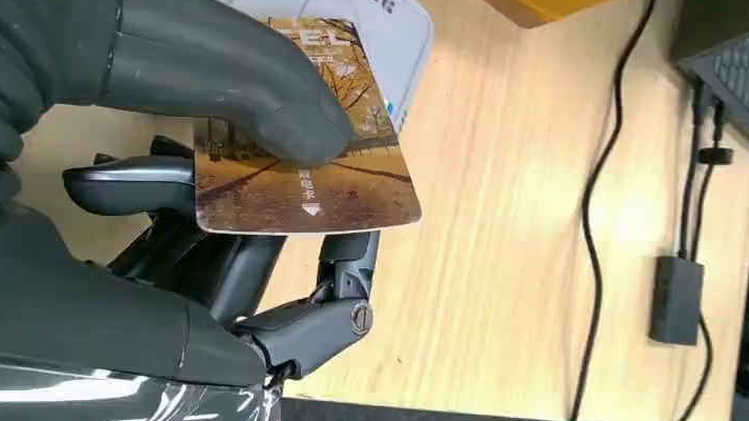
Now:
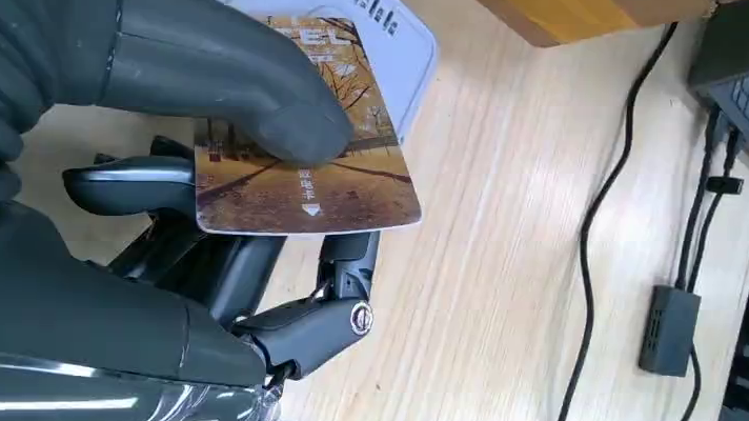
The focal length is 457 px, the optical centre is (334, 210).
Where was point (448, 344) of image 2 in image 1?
[464, 317]
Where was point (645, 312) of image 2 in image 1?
[651, 283]
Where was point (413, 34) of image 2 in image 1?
[410, 12]
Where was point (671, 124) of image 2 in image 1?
[658, 100]
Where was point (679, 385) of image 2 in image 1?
[691, 358]
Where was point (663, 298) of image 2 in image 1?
[667, 268]
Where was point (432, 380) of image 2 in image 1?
[451, 353]
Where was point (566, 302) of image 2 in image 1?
[574, 275]
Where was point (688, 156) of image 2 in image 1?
[677, 129]
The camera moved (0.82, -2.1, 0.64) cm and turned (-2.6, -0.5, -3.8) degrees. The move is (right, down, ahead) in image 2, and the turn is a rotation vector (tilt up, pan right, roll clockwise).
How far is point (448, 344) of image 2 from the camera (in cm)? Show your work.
Match in image 1: (464, 317)
Lens distortion: small
Corrected for the turn = (464, 317) rotated by (2.6, 0.5, 3.8) degrees = (460, 304)
Disparity in y = 304 - 344 = -40 px
Pixels from centre = 304 - 210 = 94 px
Depth = (focal length * move down - pixels from centre * move ahead) / disparity = (457 * (-2.1) - 94 * 0.64) / (-40) = (-959.7 - 60.16) / (-40) = -1019.86 / (-40) = 25.5 cm
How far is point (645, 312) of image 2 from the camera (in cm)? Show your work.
Match in image 1: (651, 283)
Lens distortion: small
Corrected for the turn = (651, 283) rotated by (2.6, 0.5, 3.8) degrees = (650, 283)
Disparity in y = 283 - 312 = -29 px
Pixels from centre = 283 - 210 = 73 px
Depth = (focal length * move down - pixels from centre * move ahead) / disparity = (457 * (-2.1) - 73 * 0.64) / (-29) = (-959.7 - 46.72) / (-29) = -1006.42 / (-29) = 34.7 cm
